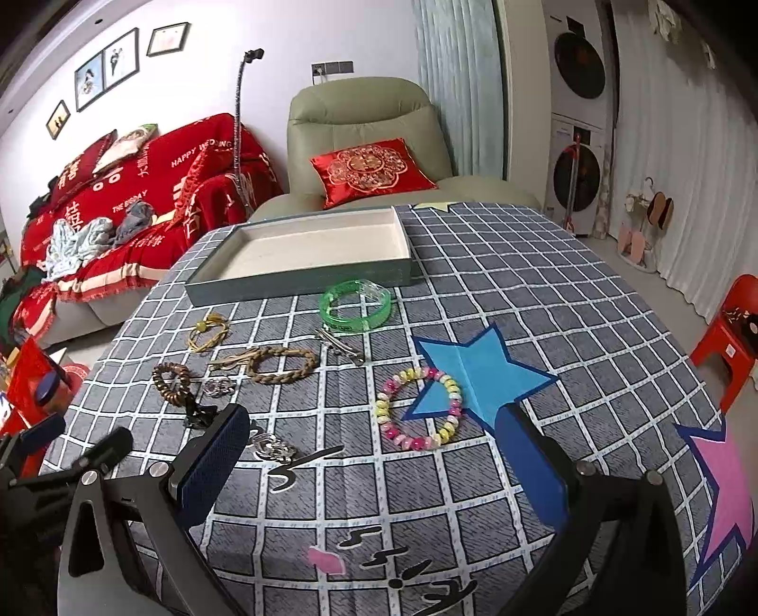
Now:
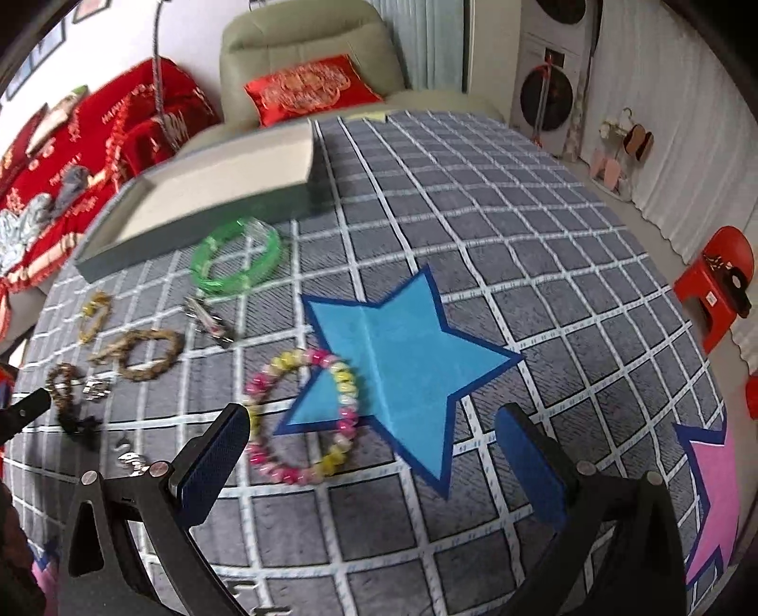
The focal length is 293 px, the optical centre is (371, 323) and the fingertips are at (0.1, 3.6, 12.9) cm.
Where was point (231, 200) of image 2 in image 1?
[346, 264]
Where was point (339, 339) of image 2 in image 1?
[442, 364]
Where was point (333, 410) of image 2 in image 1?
[444, 404]
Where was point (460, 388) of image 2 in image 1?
[521, 394]
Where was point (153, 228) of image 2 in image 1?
[269, 272]
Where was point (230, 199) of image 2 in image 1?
[345, 263]
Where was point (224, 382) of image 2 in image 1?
[358, 387]
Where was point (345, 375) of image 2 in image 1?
[452, 382]
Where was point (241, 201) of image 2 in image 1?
[355, 265]
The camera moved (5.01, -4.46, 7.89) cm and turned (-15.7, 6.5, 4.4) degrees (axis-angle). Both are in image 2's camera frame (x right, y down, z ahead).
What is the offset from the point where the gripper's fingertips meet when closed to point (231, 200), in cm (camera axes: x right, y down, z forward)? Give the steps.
In image 1: (346, 264)
Lens distortion: too large to triangulate
Depth ≈ 20.1 cm
Right of the camera ≈ -11.2 cm
Down from the camera ≈ -9.9 cm
Offset = (right, down, depth) - fingertips = (-11.2, -9.9, 20.1) - (0.1, 3.6, 12.9) = (-11.3, -13.5, 7.2) cm
Would closing now pinch that exact spot? no
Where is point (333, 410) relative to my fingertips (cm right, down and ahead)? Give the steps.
In image 1: (444, 404)
Lens distortion: small
Without the rotation = (444, 404) rotated by (15.7, -6.5, -4.4) degrees = (410, 317)
Parallax in y = 317 - 410 = -93 px
Pixels from centre = 317 - 323 = -6 px
Depth = (focal length · move down - pixels from centre · move ahead) / parallax = (293 · (-4.46) - (-6) · 7.89) / (-93) = (-1306.78 - (-47.34)) / (-93) = -1259.44 / (-93) = 13.5 cm
Right of the camera = (x - centre x) · depth / focal length = (333 - 371) · 13.5 / 293 = -1.8 cm
Down from the camera = (y - centre y) · depth / focal length = (410 - 323) · 13.5 / 293 = 4.0 cm
Offset = (right, down, depth) - fingertips = (-1.8, 4.0, 13.5) - (0.1, 3.6, 12.9) = (-1.9, 0.4, 0.6) cm
Would closing now pinch that exact spot? yes
